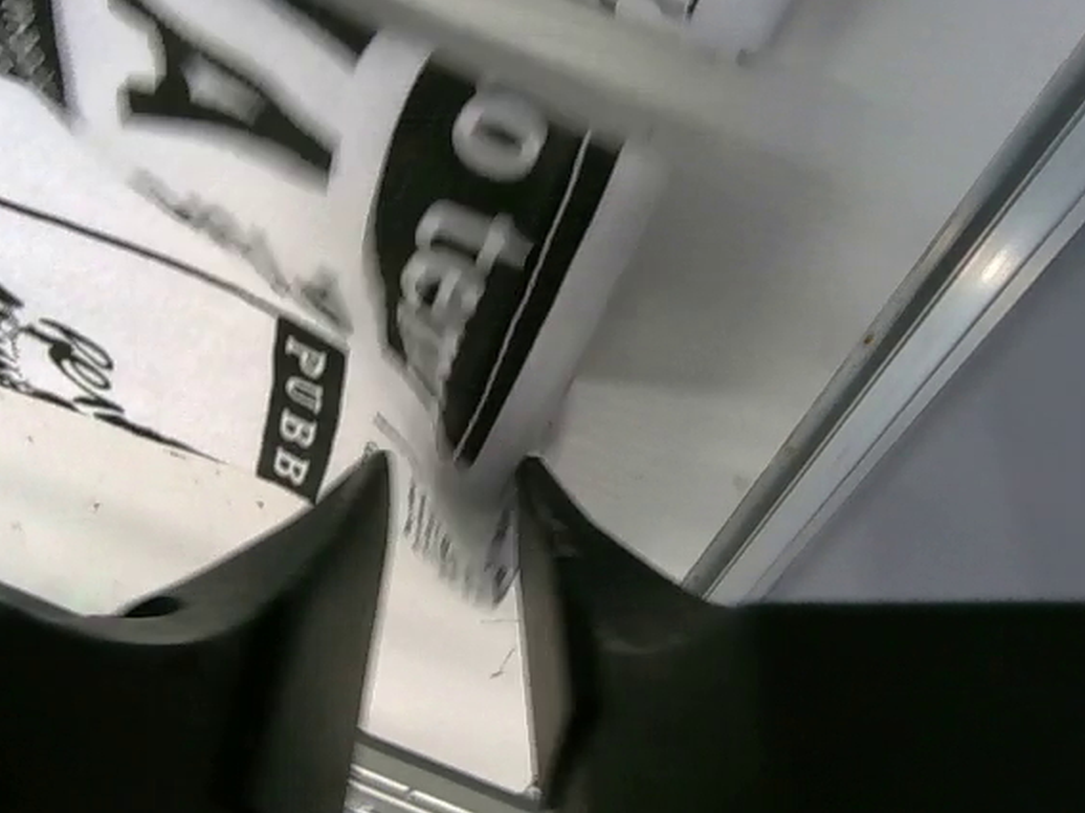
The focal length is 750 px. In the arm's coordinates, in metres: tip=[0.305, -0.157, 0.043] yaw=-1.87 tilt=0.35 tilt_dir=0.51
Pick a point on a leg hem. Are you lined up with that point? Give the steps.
Leg hem: at (485, 305)
Spot straight below the gripper: (479, 415)
Error right in the image ≈ 0.002 m
Error up in the image ≈ 0.028 m
Image right, in the arm's axes = (cos(yaw), sin(yaw)) = (cos(-1.87), sin(-1.87)) = (-0.295, -0.956)
Image up, in the arm's axes = (-sin(yaw), cos(yaw)) = (0.956, -0.295)
Move = error right · image right + error up · image up = 0.002 · (-0.295, -0.956) + 0.028 · (0.956, -0.295) = (0.026, -0.010) m
Goal = tip + move = (0.305, -0.157) + (0.026, -0.010) = (0.331, -0.167) m
Length of the move = √(0.026² + (-0.010)²) = 0.028 m
Lined up (within 0.02 m)? 0.028 ≥ 0.02, so no
